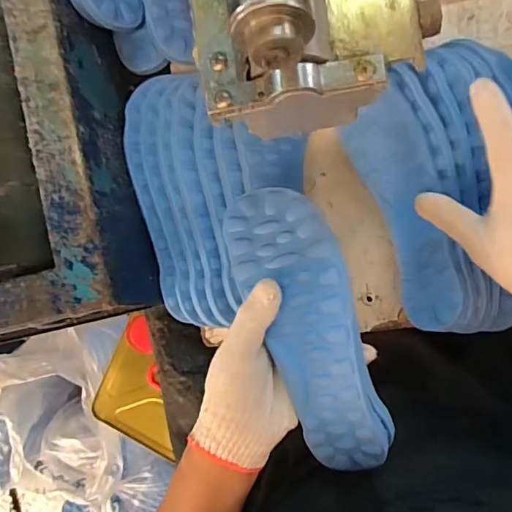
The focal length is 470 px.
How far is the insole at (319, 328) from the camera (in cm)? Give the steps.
Edge pixels: (258, 189), (363, 469)
Real size ≈ 21.8 cm
Size in pixels = √((363 - 258)² + (469 - 189)²) = 299 px
Depth = focal length × real size / size in pixels = 470 × 21.8 / 299 = 34.3 cm
